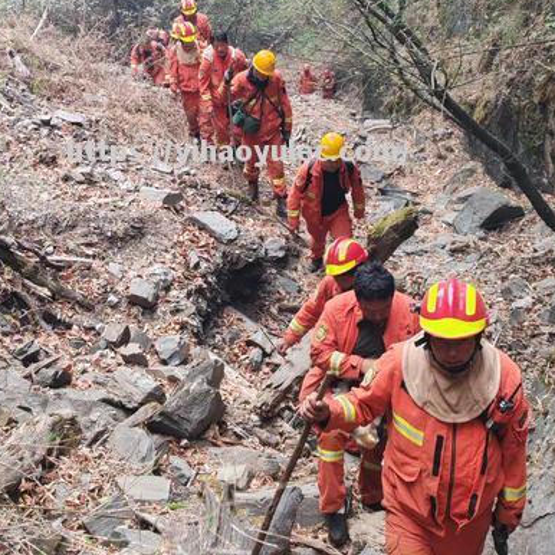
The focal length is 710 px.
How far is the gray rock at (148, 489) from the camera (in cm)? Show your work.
Edge pixels: (118, 485), (171, 491)
True size: about 29.7 cm
Apparent size = sqrt((171 - 118)^2 + (491 - 485)^2) = 53 px
Depth = focal length * true size / apparent size = 710 * 29.7 / 53 = 397.9 cm
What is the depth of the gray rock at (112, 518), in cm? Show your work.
Edge pixels: (88, 535), (127, 500)
True size: about 27.0 cm
Apparent size = sqrt((127 - 88)^2 + (535 - 500)^2) = 52 px
Depth = focal length * true size / apparent size = 710 * 27.0 / 52 = 368.7 cm
